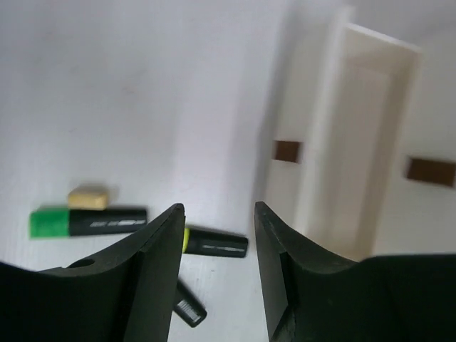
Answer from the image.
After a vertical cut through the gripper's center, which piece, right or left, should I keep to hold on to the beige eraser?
left
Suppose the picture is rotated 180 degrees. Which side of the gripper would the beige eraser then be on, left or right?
right
